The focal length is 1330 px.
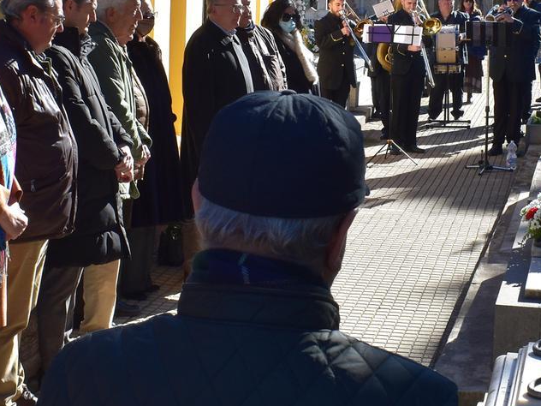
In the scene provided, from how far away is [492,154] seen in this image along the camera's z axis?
1546 cm

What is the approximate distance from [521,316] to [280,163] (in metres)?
4.17

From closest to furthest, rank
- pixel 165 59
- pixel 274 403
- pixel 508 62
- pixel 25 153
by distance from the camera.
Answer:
pixel 274 403 → pixel 25 153 → pixel 165 59 → pixel 508 62

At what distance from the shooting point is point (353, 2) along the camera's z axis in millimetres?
29851

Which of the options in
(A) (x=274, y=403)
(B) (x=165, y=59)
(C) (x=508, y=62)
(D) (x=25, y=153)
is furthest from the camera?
(C) (x=508, y=62)

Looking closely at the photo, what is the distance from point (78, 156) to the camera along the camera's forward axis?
5.76 metres

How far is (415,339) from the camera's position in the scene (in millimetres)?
7510

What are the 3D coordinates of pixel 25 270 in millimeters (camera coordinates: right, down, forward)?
(-999, 274, 5411)

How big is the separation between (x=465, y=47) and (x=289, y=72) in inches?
368

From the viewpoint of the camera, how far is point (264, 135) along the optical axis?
193 cm

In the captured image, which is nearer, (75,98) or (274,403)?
(274,403)

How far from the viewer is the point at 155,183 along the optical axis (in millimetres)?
7658

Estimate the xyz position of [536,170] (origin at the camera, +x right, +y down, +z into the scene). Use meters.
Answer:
(2.11, -0.25, 10.63)

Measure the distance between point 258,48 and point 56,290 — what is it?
3.32 m

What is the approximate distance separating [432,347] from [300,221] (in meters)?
5.53

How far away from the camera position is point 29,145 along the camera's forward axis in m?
5.34

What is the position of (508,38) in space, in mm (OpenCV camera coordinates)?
(2651, -1823, 14925)

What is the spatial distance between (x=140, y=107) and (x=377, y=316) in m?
2.06

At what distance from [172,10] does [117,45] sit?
4.00m

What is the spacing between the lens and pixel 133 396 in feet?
6.18

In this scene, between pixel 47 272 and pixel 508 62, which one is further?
pixel 508 62

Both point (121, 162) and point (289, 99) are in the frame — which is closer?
point (289, 99)

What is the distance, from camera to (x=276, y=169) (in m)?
1.92
